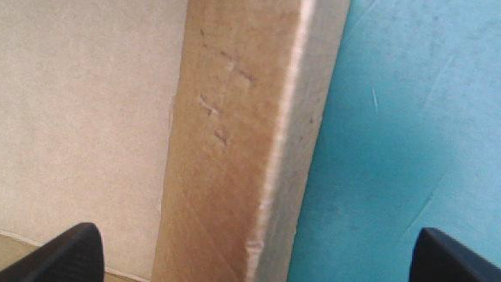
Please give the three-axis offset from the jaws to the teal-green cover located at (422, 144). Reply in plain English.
To get to the teal-green cover: 3.0 inches to the right, 0.1 inches up and 3.2 inches forward.

